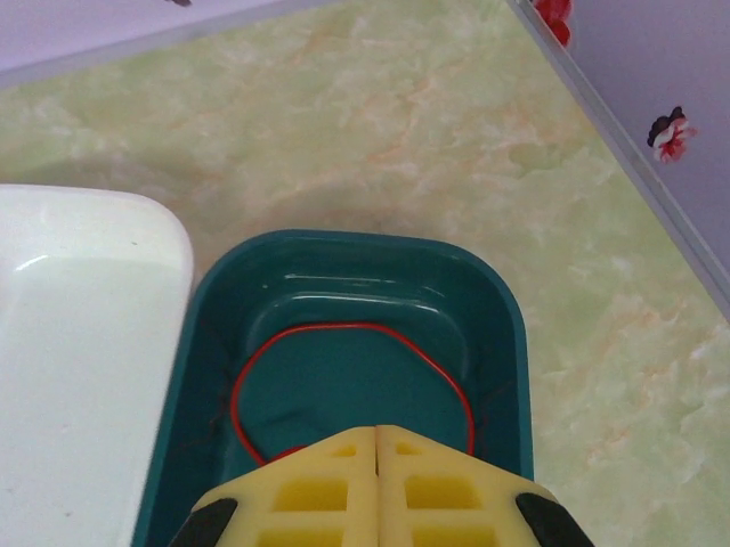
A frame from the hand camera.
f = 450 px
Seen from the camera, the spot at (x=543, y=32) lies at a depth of 42.1 centimeters.
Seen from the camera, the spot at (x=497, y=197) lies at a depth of 31.5 centimeters.
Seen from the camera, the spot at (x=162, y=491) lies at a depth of 19.1 centimeters.
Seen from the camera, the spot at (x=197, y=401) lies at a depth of 22.1 centimeters.
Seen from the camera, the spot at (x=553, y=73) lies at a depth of 35.8 centimeters.
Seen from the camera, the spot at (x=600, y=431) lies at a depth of 25.8 centimeters.
